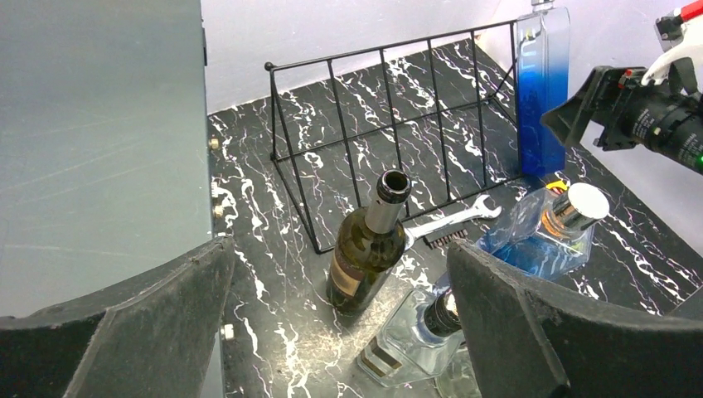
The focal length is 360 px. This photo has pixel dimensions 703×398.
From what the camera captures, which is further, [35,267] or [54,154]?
[54,154]

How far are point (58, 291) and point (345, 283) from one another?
0.276m

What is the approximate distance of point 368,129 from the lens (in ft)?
2.317

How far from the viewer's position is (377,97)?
2.479ft

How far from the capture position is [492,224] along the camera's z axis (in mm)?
629

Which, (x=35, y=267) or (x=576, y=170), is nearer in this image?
(x=35, y=267)

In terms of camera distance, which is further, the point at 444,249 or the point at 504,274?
the point at 444,249

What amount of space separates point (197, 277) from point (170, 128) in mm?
206

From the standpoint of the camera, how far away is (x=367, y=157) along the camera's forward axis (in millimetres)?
671

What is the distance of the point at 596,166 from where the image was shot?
727 mm

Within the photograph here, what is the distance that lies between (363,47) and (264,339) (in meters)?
0.604

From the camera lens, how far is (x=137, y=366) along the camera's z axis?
0.078 m

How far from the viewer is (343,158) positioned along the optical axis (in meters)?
0.661

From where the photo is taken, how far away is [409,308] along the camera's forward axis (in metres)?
0.326

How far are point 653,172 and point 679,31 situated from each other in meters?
0.413

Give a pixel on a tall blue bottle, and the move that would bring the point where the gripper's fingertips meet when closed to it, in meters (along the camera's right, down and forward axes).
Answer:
(543, 83), offset (0.336, -0.219, 0.448)

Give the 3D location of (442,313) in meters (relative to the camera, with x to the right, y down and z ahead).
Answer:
(0.073, 0.083, 0.267)

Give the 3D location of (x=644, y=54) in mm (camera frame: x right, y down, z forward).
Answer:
(527, -261, 622)
